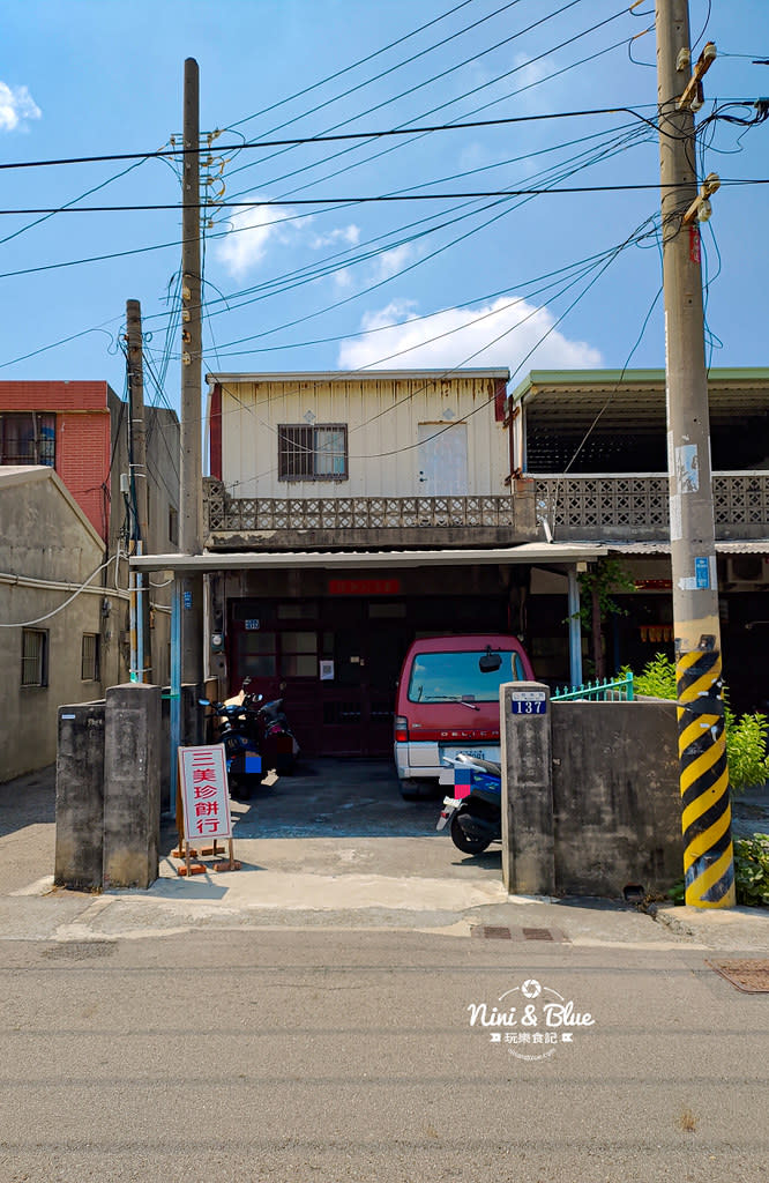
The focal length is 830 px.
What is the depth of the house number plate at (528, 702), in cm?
698.0
